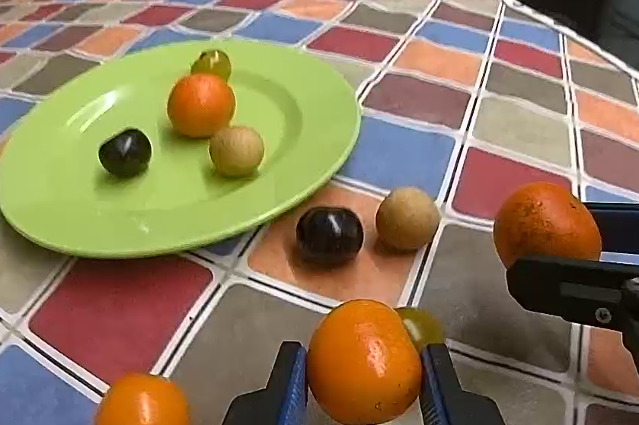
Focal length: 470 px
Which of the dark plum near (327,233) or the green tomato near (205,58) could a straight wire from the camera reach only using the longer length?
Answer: The green tomato.
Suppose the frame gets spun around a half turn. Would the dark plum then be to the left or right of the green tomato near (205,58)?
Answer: Left.
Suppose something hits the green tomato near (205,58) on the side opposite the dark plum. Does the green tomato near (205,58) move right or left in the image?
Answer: Right.
